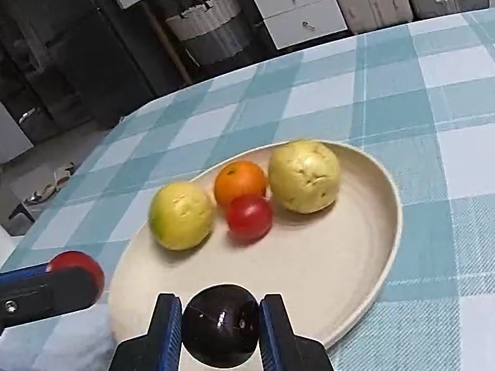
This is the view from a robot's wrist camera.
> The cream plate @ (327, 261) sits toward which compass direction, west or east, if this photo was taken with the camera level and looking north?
East
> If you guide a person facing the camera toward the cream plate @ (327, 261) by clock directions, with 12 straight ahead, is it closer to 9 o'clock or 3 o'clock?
9 o'clock
